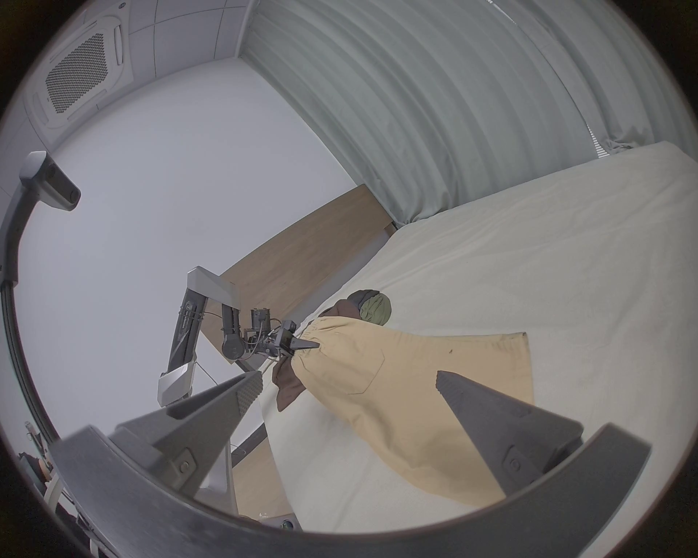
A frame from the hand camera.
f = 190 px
Looking through the camera, point (x=197, y=226) is about 34.6 inches away.
Along the camera's viewing axis, point (x=449, y=239) is 29.3 inches out.
A string stretched from point (x=377, y=187) to point (x=217, y=136) would measure 49.6 inches.
As the crow flies, point (x=353, y=304) to point (x=449, y=239) is 19.5 inches.
